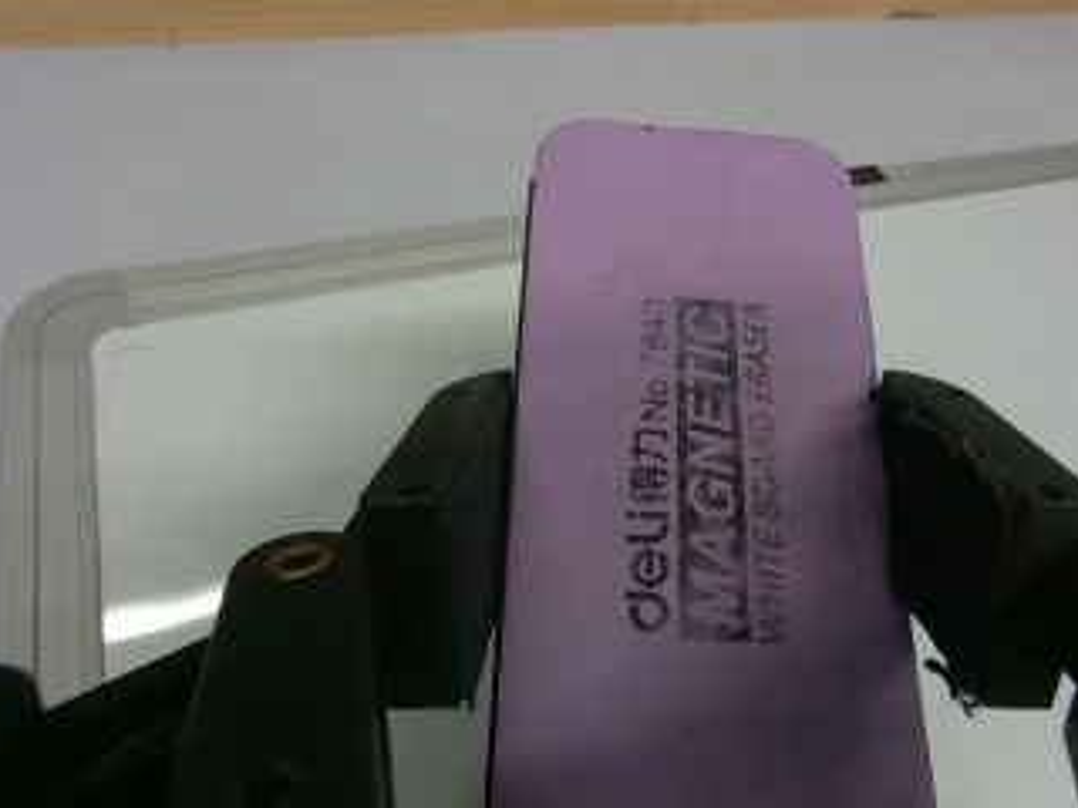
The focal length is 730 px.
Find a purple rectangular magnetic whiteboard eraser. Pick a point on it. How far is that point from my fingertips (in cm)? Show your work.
Where the fingertips would meet: at (689, 453), depth ≈ 11.4 cm
Purple rectangular magnetic whiteboard eraser: at (709, 685), depth ≈ 7.6 cm
Forward = object depth − fingertip depth = 7.6 − 11.4 = -3.8 cm
Right of the fingertips ≈ -0.1 cm
Down from the fingertips ≈ 2.2 cm
Total distance = √(forward² + right² + down²) = √((-3.8)² + (-0.1)² + 2.2²) = 4.4 cm
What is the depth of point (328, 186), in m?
0.228
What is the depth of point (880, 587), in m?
0.083
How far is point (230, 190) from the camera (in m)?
0.220
